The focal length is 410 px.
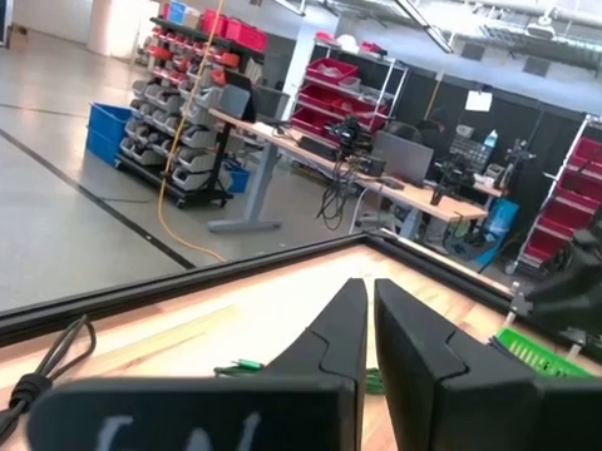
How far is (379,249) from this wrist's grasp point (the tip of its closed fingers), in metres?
0.728

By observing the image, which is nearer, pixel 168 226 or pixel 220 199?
pixel 168 226

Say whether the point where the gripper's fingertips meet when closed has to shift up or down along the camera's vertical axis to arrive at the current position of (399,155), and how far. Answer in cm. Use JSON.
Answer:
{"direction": "up", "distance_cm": 44.5}

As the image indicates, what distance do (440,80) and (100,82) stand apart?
169.12 inches

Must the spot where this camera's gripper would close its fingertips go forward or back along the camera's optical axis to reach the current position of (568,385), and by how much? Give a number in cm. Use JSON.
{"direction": "back", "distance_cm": 7.5}

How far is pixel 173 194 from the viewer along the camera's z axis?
3.239 meters

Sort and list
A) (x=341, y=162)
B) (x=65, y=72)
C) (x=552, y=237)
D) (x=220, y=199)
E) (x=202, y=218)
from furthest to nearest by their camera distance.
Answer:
(x=65, y=72), (x=552, y=237), (x=220, y=199), (x=202, y=218), (x=341, y=162)

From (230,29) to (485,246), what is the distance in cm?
219.4

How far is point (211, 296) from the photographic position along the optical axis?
18.84 inches

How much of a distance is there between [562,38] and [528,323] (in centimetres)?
479.3

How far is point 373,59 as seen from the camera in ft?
16.302

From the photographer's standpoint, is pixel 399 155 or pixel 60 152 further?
pixel 60 152

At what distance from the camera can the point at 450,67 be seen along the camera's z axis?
479.2 cm

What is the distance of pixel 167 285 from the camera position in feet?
1.456

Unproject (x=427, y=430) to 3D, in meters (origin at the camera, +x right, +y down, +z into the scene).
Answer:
(0.021, 0.033, 0.064)

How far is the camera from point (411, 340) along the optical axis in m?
0.070

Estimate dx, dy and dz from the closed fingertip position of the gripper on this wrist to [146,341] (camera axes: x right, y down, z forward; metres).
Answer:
(-0.158, 0.084, 0.267)

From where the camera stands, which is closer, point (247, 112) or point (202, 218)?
point (247, 112)

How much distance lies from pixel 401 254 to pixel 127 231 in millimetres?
2129

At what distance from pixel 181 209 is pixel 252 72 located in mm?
1139

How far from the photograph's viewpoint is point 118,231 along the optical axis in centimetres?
249.6

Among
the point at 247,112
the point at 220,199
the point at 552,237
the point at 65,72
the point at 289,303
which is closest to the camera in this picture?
the point at 289,303

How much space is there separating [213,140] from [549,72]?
3.825m

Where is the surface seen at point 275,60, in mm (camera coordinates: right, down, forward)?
(-315, -2094, 5209)

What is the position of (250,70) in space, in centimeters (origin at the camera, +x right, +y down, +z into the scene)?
(-35.8, -111.2, 296.0)

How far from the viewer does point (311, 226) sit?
3.686 metres

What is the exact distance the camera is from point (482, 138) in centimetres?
444.7
